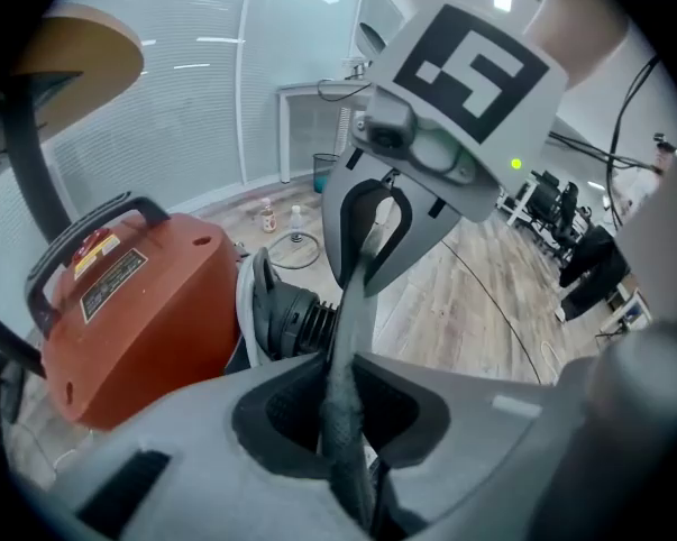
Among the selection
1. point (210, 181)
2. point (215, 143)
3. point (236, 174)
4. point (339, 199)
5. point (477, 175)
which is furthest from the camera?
point (236, 174)

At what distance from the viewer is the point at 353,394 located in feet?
0.270

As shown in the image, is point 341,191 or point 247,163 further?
point 247,163

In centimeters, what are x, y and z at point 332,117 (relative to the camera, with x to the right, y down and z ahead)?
(-5.0, -151.4, 132.6)

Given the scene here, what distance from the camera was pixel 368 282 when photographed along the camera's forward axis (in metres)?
0.138

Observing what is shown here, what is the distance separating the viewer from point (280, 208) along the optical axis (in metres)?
1.010

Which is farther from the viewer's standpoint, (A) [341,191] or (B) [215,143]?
(B) [215,143]

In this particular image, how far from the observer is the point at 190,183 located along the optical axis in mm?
781

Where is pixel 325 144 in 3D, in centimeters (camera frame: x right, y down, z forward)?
(-13.5, -130.5, 150.2)

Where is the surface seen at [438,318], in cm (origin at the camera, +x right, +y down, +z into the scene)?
(40.5, 19.4, 61.8)

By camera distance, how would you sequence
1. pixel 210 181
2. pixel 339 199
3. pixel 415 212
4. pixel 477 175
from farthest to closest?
1. pixel 210 181
2. pixel 339 199
3. pixel 415 212
4. pixel 477 175

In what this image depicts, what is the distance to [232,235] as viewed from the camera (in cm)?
77.3

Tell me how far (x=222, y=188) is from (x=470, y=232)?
2028 millimetres

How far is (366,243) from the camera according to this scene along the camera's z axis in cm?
16.7

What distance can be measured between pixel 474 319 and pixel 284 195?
4.475ft

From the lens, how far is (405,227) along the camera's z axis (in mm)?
115

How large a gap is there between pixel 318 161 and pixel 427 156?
1.306m

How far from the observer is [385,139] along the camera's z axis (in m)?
0.079

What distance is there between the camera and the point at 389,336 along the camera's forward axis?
543 millimetres

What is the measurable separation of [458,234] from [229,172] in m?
1.790

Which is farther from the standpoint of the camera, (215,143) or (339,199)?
(215,143)

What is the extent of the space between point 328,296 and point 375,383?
550 millimetres

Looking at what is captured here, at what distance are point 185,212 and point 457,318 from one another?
162.1 centimetres
